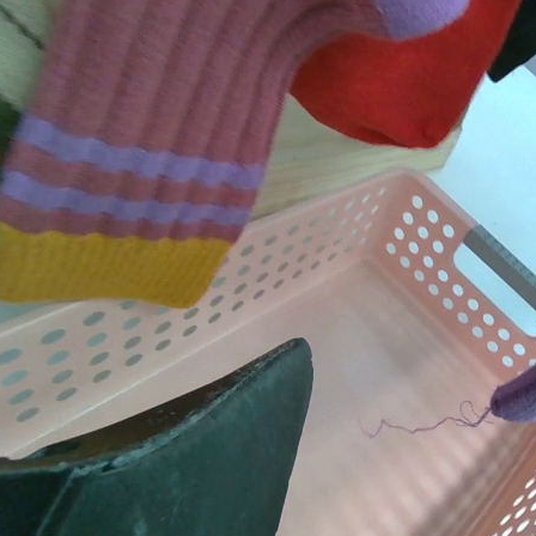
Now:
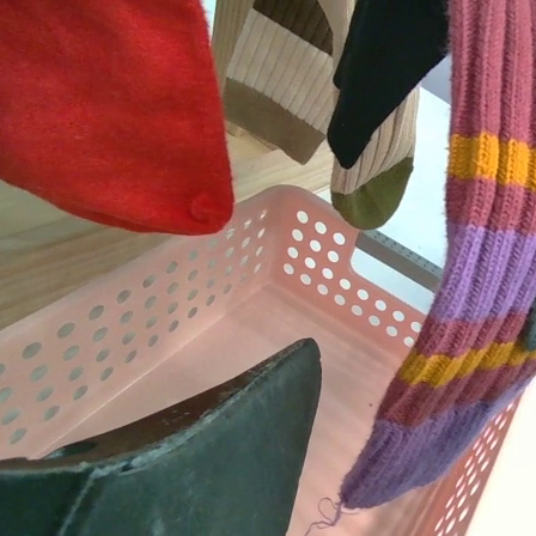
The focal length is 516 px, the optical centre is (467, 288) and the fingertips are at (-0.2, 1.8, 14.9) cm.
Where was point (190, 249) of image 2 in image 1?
[312, 215]
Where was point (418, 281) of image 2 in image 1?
[518, 292]
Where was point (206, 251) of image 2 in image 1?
[324, 219]
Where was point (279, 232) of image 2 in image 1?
[390, 212]
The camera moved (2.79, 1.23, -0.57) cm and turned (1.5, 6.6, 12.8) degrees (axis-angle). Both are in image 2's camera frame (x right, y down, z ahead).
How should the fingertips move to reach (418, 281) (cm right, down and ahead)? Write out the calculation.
Match in image 1: (518, 292)
Lens distortion: small
Without the rotation = (518, 292) rotated by (-1.5, -6.6, -12.8) degrees = (460, 301)
Shift in x = 460 - 418 = 42 px
Pixels from centre = 460 - 467 = -7 px
Depth = (focal length · move right - pixels from centre · move ahead) / shift = (516 · 2.79 - (-7) · (-0.57)) / 42 = (1439.64 - 3.99) / 42 = 1435.65 / 42 = 34.2 cm
Right of the camera = (x - centre x) · depth / focal length = (418 - 467) · 34.2 / 516 = -3.2 cm
Down from the camera = (y - centre y) · depth / focal length = (281 - 288) · 34.2 / 516 = -0.5 cm
From the fingertips = (right, down, depth) - fingertips = (-3.2, -0.5, 34.2) - (-0.2, 1.8, 14.9) = (-3.0, -2.3, 19.3) cm
Between the fingers? no
